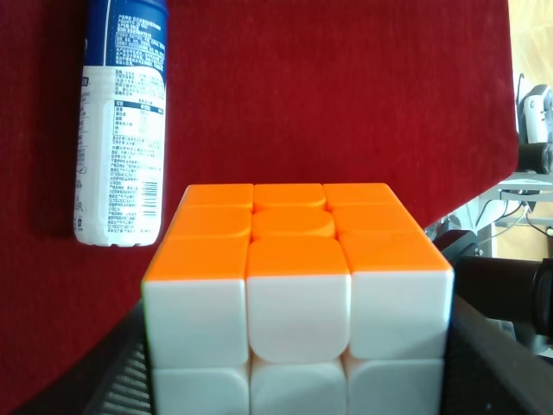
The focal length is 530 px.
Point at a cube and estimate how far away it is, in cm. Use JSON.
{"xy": [290, 389], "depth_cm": 9.5}
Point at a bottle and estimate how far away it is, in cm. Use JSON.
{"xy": [122, 123], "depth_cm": 30.3}
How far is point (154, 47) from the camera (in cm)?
31.1
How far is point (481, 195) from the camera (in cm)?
125.3
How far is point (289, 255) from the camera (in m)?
0.094
